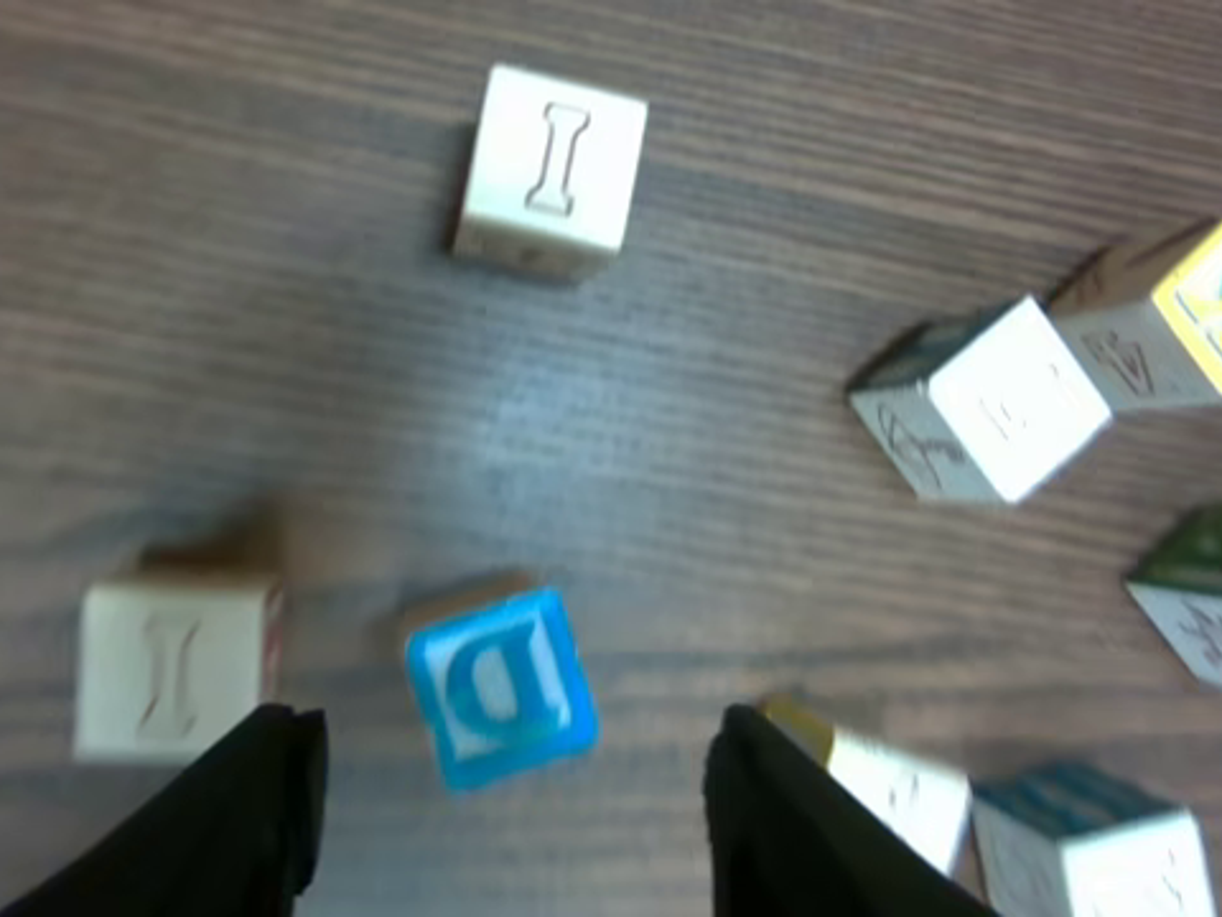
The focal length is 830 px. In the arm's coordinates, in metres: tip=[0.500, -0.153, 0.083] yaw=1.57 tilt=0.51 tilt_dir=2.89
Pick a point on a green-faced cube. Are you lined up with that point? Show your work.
Green-faced cube: at (1213, 584)
Where the gripper would land: (443, 660)
Gap right in the image ~ 0.168 m
Gap up in the image ~ 0.011 m
Image right, in the arm's axes = (cos(yaw), sin(yaw)) = (cos(1.57), sin(1.57)) = (0.001, 1.000)
Image up, in the arm's axes = (-sin(yaw), cos(yaw)) = (-1.000, 0.001)
Move = gap right * image right + gap up * image up = 0.168 * (0.001, 1.000) + 0.011 * (-1.000, 0.001) = (-0.011, 0.168) m
New position = tip + move = (0.500, -0.153) + (-0.011, 0.168) = (0.489, 0.015) m
Length of the move = sqrt((-0.011)**2 + 0.168**2) = 0.168 m
Lined up (within 0.02 m)? 0.168 >= 0.02, so no
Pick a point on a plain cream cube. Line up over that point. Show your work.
Plain cream cube: at (176, 632)
Where the gripper would land: (443, 660)
Gap right in the image ~ -0.047 m
Gap up in the image ~ 0.005 m
Image right, in the arm's axes = (cos(yaw), sin(yaw)) = (cos(1.57), sin(1.57)) = (0.001, 1.000)
Image up, in the arm's axes = (-sin(yaw), cos(yaw)) = (-1.000, 0.001)
Move = gap right * image right + gap up * image up = -0.047 * (0.001, 1.000) + 0.005 * (-1.000, 0.001) = (-0.005, -0.047) m
New position = tip + move = (0.500, -0.153) + (-0.005, -0.047) = (0.495, -0.200) m
Length of the move = sqrt((-0.005)**2 + (-0.047)**2) = 0.047 m
Lined up before the move (within 0.02 m)? 0.047 >= 0.02, so no
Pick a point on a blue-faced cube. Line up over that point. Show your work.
Blue-faced cube: at (1088, 844)
Where the gripper would land: (443, 660)
Gap right in the image ~ 0.128 m
Gap up in the image ~ -0.039 m
Image right, in the arm's axes = (cos(yaw), sin(yaw)) = (cos(1.57), sin(1.57)) = (0.001, 1.000)
Image up, in the arm's axes = (-sin(yaw), cos(yaw)) = (-1.000, 0.001)
Move = gap right * image right + gap up * image up = 0.128 * (0.001, 1.000) + (-0.039) * (-1.000, 0.001) = (0.039, 0.128) m
New position = tip + move = (0.500, -0.153) + (0.039, 0.128) = (0.539, -0.025) m
Length of the move = sqrt(0.039**2 + 0.128**2) = 0.134 m
Lined up before the move (within 0.02 m)? 0.134 >= 0.02, so no
